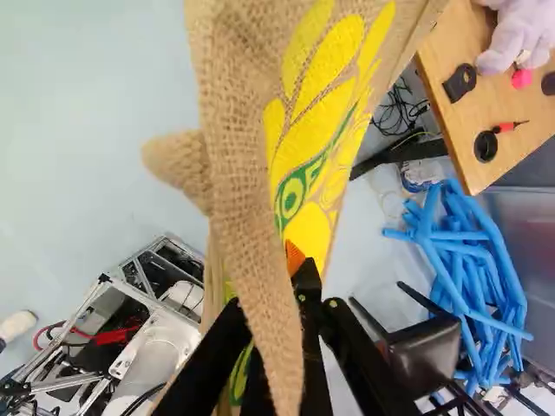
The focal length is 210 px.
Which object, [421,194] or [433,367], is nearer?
[433,367]

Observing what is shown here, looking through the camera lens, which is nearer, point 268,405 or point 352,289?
point 268,405

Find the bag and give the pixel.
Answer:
(238, 191)

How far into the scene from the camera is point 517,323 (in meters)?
1.371

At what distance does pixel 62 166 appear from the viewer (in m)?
0.930

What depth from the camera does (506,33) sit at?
1.498ft

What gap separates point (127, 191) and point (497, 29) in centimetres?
144.3

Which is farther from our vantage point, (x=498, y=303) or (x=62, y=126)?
(x=498, y=303)

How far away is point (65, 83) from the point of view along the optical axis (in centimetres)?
90.4

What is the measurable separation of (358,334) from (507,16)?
820mm

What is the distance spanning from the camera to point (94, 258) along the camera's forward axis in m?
1.004

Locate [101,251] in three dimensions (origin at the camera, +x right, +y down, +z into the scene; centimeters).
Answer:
(-89.6, 17.1, 100.6)

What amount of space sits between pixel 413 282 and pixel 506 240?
0.608 metres

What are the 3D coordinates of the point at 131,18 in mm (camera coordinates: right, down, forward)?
(-703, -917, 916)

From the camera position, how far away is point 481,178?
23.16 inches

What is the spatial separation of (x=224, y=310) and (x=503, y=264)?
1.795 metres

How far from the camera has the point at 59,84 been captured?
2.956 ft

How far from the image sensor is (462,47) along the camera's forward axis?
1.674ft
